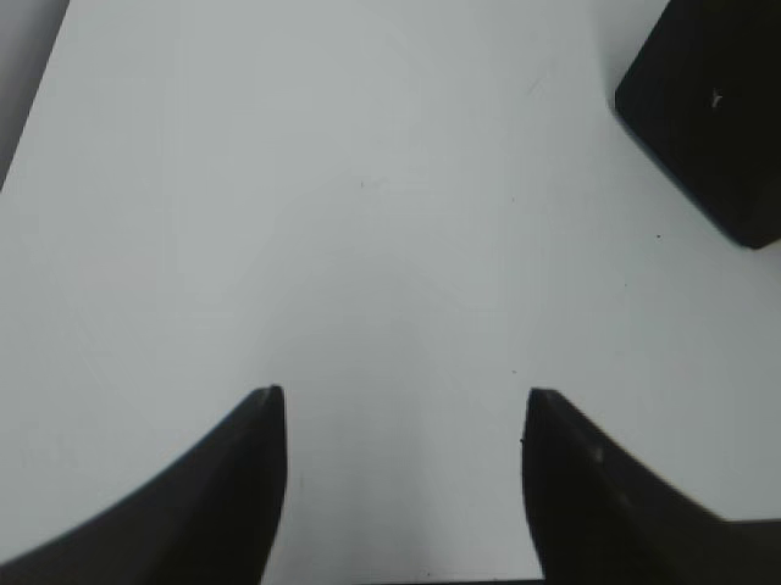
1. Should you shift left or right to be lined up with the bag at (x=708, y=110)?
Right.
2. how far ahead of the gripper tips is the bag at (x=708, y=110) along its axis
27.0 centimetres.
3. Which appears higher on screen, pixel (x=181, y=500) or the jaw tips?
The jaw tips.
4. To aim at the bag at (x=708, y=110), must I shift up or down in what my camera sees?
Up.
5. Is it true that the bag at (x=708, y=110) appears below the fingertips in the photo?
No.
